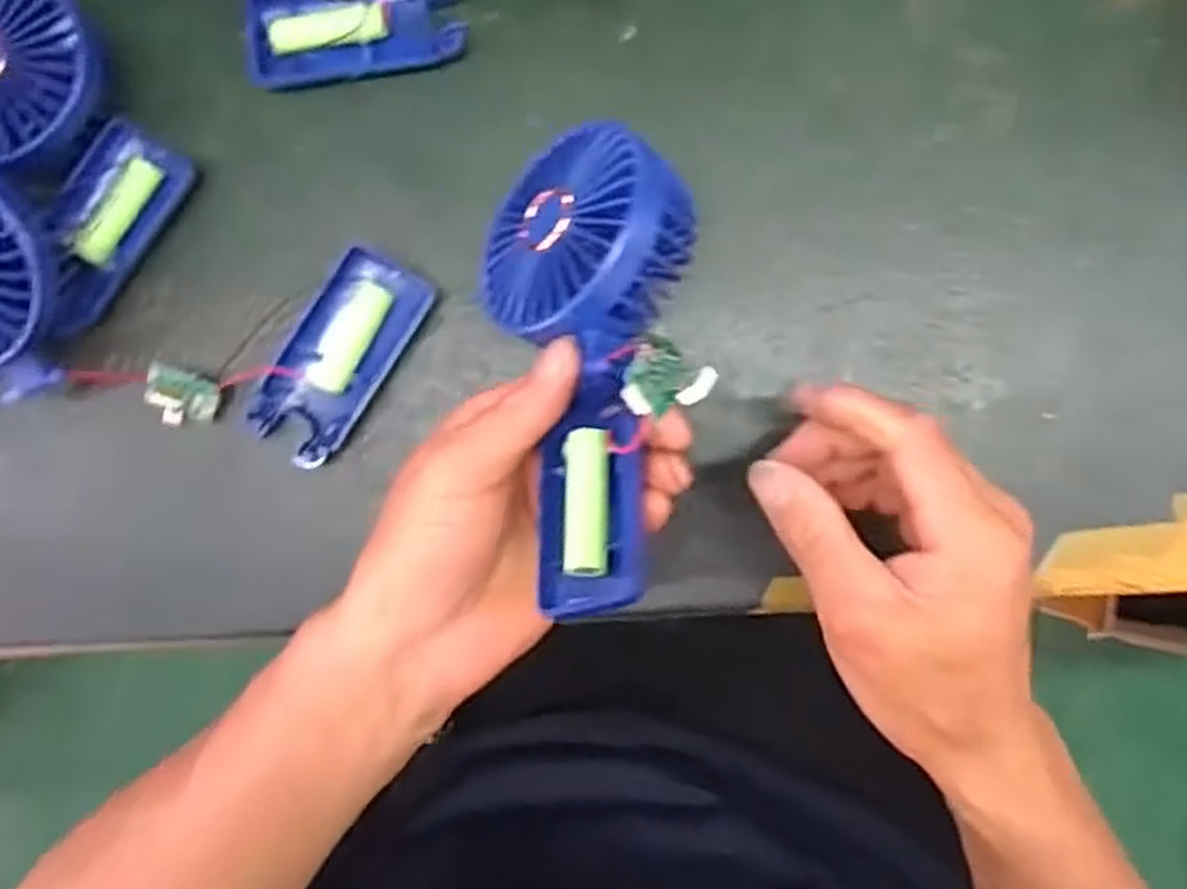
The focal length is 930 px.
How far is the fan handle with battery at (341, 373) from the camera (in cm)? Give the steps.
Edges: (419, 274), (295, 465)
Real span ≈ 10.0 cm
Span in the image = √((419 − 295)² + (465 − 274)²) = 228 px
Depth = focal length × real span ÷ span in the image = 930 × 10.0 ÷ 228 = 40.8 cm
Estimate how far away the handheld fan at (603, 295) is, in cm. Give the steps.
Edges: (621, 124), (547, 617)
Real span ≈ 17.6 cm
Span in the image = √((621 − 547)² + (617 − 124)²) = 499 px
Depth = focal length × real span ÷ span in the image = 930 × 17.6 ÷ 499 = 32.8 cm
